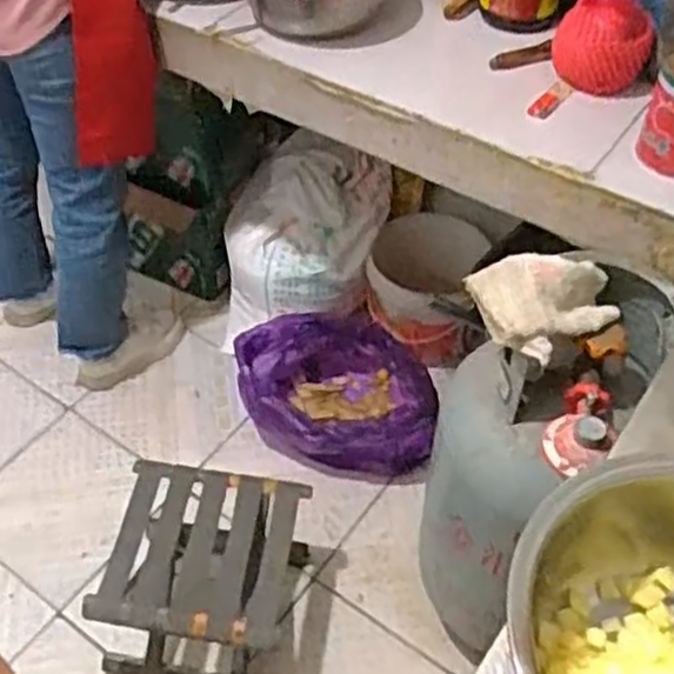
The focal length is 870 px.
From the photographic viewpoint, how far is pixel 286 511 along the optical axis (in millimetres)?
1316

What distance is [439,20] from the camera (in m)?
1.32

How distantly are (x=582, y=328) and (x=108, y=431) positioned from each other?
1.05 m

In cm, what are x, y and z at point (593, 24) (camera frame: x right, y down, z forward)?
(33.7, -41.4, 115.5)

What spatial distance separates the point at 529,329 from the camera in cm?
95.1

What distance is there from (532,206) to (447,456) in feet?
1.11

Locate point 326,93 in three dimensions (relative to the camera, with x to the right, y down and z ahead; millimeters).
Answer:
(-15, -340, 1202)

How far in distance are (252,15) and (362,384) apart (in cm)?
78.5

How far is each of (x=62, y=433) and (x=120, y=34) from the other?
0.79 metres

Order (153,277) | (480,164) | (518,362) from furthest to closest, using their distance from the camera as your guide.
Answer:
1. (153,277)
2. (480,164)
3. (518,362)

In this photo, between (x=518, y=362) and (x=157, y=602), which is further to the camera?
(x=157, y=602)

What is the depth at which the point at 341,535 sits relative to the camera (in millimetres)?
1570

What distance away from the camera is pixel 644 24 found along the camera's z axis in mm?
1153

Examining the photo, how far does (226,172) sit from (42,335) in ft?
1.90

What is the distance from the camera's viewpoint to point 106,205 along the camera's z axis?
1521 millimetres

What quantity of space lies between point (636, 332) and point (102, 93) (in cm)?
90.6

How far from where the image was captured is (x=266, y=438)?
1.63 meters

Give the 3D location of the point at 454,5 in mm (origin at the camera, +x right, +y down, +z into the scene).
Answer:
(178, -504, 1313)

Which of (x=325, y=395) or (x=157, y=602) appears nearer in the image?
(x=157, y=602)

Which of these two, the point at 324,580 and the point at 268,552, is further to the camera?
the point at 324,580

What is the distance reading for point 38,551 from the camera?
150.2cm

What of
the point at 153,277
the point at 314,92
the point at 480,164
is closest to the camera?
the point at 480,164

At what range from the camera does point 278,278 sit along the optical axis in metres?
1.73
